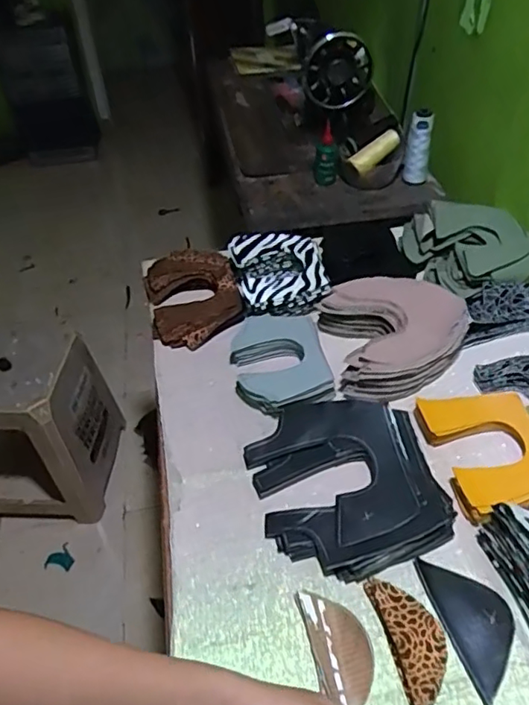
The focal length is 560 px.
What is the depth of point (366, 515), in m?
0.611
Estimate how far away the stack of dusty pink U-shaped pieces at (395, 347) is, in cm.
76.7
